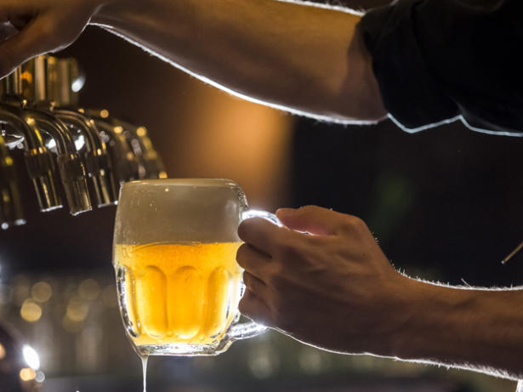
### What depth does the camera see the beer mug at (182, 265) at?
1119 mm

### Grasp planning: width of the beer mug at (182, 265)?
135 mm

